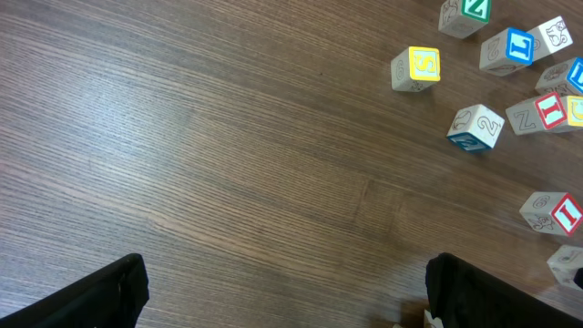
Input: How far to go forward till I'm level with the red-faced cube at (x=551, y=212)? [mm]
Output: Approximately 150 mm.
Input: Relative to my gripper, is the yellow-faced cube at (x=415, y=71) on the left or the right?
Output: Right.
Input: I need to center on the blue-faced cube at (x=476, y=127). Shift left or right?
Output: Right.
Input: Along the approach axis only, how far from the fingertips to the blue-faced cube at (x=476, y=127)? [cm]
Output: Approximately 17.8 cm.
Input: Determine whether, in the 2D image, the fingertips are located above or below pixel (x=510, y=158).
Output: Below.
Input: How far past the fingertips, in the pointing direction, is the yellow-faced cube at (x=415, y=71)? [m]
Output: Approximately 0.190 m.
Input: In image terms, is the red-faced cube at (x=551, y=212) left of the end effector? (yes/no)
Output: No.
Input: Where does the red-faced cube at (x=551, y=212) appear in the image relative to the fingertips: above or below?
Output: Above.
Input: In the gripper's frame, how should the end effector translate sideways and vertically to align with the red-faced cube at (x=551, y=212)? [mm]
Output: Right: 236 mm, down: 85 mm.
